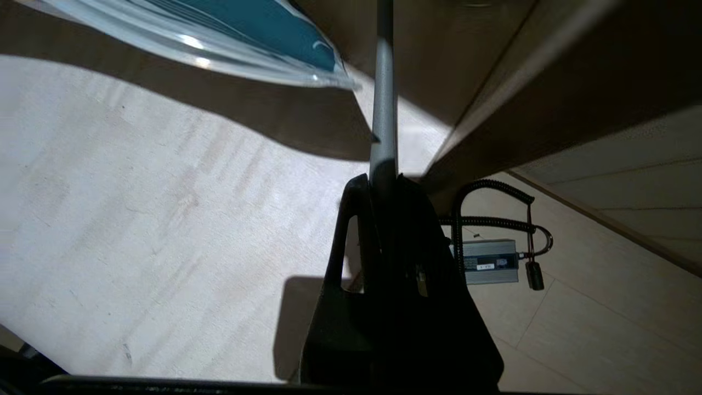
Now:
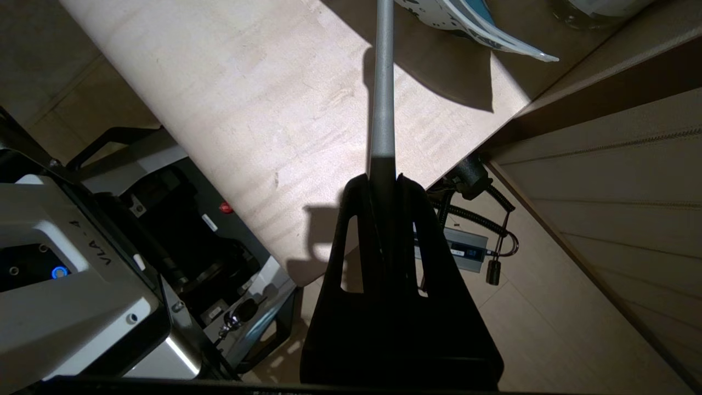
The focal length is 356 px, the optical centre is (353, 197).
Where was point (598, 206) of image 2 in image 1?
[626, 174]
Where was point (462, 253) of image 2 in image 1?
[491, 266]
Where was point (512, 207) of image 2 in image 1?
[530, 198]
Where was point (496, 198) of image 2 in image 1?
[508, 193]
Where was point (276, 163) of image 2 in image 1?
[120, 330]
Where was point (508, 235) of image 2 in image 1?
[536, 229]
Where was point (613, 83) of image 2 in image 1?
[524, 108]
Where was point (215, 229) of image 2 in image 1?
hidden
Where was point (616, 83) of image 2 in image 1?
[528, 107]
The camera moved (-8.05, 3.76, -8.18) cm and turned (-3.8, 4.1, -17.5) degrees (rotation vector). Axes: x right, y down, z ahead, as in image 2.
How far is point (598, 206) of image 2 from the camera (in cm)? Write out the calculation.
In image 1: (626, 174)
Lens distortion: small
Without the rotation = (626, 174) rotated by (3.8, -4.1, 17.5) degrees = (586, 228)
Disparity in y = 228 - 206 = 22 px
Pixels from centre = 228 - 197 = 31 px
Depth = (focal length × move down - pixels from centre × move ahead) / disparity = (356 × 3.76 - 31 × (-8.18)) / 22 = (1338.56 - (-253.58)) / 22 = 1592.14 / 22 = 72.4 cm
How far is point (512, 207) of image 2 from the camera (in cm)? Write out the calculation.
In image 1: (530, 198)
Lens distortion: small
Without the rotation = (530, 198) rotated by (3.8, -4.1, 17.5) degrees = (495, 223)
Disparity in x = 495 - 512 = -17 px
Pixels from centre = 495 - 353 = 142 px
Depth = (focal length × move right - pixels from centre × move ahead) / disparity = (356 × (-8.05) - 142 × (-8.18)) / (-17) = (-2865.8 - (-1161.56)) / (-17) = -1704.24 / (-17) = 100.2 cm
